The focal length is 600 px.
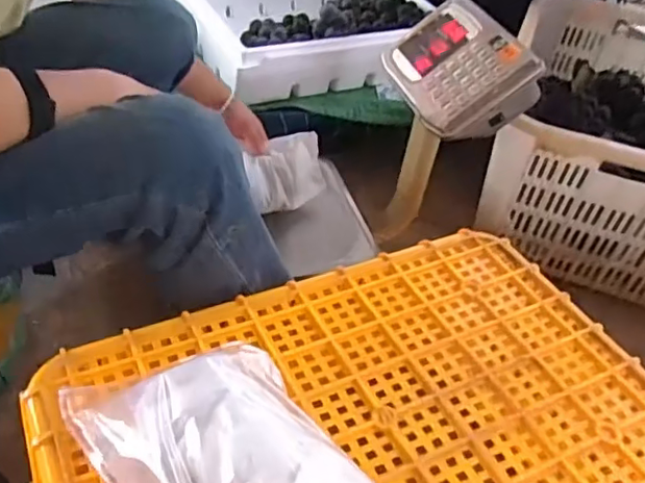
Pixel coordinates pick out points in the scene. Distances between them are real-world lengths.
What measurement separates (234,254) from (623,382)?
1.198ft

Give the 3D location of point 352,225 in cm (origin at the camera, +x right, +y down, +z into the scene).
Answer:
(4.4, -2.4, 93.5)

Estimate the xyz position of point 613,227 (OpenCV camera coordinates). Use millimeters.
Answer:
(428, -19, 936)

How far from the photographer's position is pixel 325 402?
19.56 inches

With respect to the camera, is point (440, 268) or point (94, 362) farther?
point (440, 268)

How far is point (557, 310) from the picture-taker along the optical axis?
61.6 cm

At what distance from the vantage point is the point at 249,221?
54.4cm

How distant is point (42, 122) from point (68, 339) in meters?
0.435

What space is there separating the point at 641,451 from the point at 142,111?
0.487 meters

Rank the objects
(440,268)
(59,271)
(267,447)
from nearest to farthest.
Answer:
(267,447) < (440,268) < (59,271)

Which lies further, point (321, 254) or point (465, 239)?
point (321, 254)

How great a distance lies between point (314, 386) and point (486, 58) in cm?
52.6

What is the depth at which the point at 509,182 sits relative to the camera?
972 mm

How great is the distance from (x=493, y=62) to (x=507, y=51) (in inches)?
0.85

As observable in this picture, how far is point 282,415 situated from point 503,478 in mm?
192

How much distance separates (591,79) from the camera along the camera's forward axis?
1250 mm

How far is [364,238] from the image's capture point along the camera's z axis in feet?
3.103

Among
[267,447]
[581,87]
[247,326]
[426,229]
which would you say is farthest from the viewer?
[581,87]

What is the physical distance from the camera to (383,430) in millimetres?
485

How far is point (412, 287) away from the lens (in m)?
0.603

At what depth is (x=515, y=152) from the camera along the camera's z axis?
3.107 ft

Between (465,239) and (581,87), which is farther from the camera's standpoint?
(581,87)

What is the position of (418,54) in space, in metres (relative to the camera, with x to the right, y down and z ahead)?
(0.135, -0.267, 0.889)
